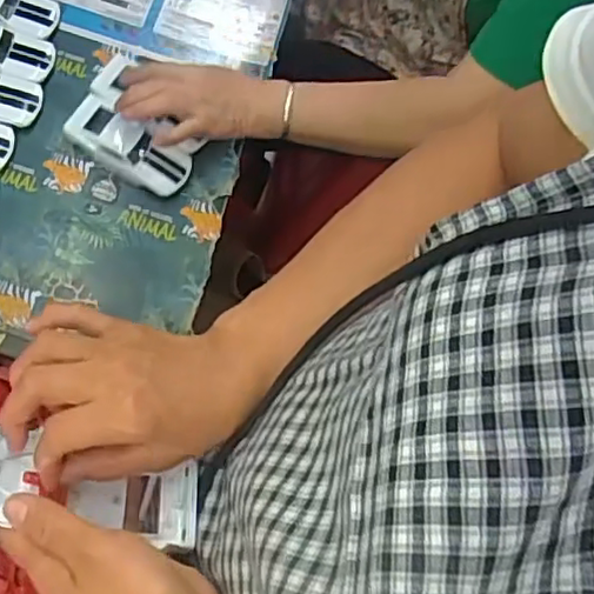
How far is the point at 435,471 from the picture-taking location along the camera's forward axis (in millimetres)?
248

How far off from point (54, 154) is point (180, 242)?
0.157 meters

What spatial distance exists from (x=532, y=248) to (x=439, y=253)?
37mm

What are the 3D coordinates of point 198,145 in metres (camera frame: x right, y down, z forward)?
(-0.098, -0.150, 0.699)

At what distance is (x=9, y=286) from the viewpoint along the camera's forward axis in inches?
24.99

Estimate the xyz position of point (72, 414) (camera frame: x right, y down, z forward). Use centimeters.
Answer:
(-12.2, 6.3, 39.0)

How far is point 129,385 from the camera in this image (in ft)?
1.303

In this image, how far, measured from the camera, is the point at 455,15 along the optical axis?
789 millimetres

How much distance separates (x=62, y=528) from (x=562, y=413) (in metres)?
0.252

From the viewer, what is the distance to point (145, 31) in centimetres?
74.6

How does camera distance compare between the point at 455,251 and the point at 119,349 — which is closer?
the point at 455,251

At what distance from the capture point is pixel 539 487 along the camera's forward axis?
0.226 meters

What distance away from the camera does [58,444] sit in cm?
38.9

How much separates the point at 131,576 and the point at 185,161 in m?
0.431

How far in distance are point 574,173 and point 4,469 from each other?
331mm

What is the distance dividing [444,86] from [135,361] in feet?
1.368

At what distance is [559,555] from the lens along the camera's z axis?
0.666 ft

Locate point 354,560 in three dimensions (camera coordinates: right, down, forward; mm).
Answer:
(15, 84, 271)

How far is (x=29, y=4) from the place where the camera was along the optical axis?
2.271ft
